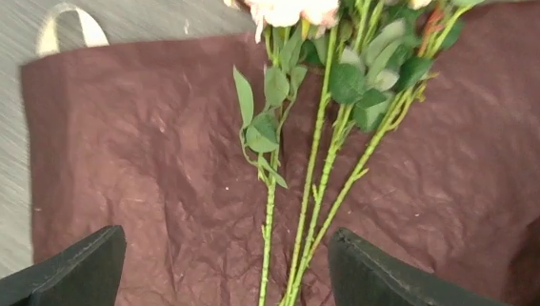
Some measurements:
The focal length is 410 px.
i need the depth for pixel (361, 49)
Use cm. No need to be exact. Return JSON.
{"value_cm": 35}
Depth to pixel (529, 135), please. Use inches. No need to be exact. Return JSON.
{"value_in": 15}
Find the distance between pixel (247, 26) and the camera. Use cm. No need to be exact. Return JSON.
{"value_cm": 40}
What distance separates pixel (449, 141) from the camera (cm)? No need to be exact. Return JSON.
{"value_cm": 38}
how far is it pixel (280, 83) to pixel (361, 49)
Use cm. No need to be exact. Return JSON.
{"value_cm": 7}
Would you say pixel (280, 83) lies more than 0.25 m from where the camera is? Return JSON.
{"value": true}
